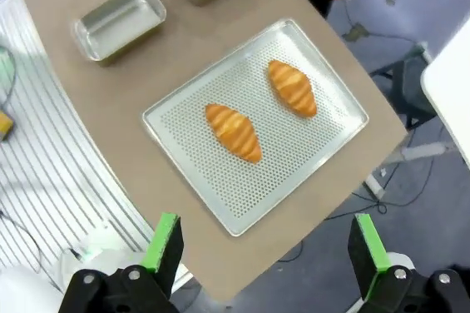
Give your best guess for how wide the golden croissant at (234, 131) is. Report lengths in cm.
6.8
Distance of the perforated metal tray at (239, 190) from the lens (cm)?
59.2
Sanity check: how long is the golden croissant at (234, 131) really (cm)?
13.7
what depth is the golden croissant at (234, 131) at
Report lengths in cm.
56.0
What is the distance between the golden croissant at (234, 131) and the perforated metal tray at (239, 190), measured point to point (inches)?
4.8
